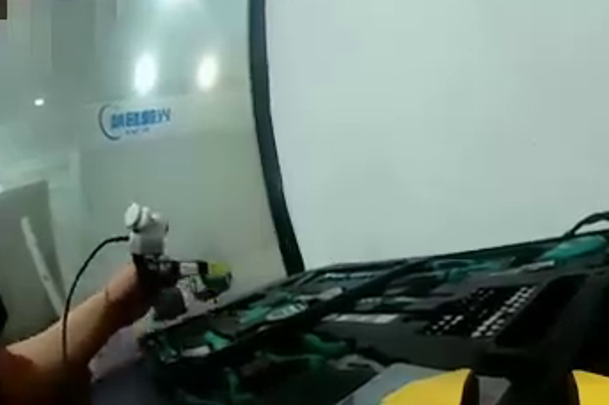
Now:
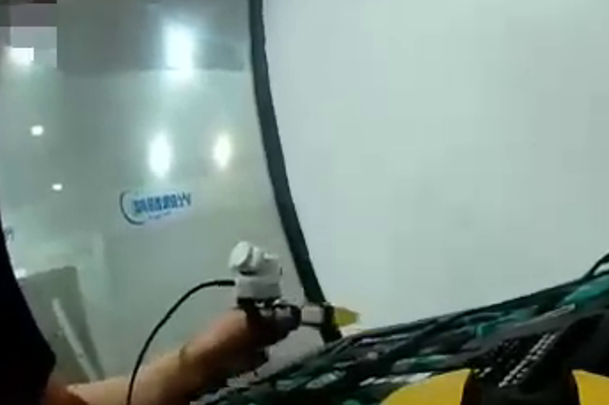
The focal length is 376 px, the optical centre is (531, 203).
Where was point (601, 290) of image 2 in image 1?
[582, 250]
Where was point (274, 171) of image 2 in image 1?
[257, 94]
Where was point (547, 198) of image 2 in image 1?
[534, 152]
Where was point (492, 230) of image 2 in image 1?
[472, 177]
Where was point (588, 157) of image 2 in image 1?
[582, 118]
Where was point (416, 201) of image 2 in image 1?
[398, 139]
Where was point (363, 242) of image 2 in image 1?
[338, 175]
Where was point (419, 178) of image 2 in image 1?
[405, 116]
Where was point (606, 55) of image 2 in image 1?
out of view
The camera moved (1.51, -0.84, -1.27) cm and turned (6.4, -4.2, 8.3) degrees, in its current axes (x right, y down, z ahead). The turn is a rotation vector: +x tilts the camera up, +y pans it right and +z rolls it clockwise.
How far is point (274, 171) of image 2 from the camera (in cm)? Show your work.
In image 1: (257, 94)
Lens distortion: too large to triangulate
Depth by eye ≈ 100.0 cm
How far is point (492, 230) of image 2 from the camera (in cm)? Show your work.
In image 1: (472, 177)
Lens distortion: small
Corrected for the turn = (472, 177) rotated by (-6.4, 4.2, -8.3) degrees = (500, 226)
Shift in x = 500 - 492 = 8 px, too small to triangulate
Depth by eye ≈ 68.5 cm
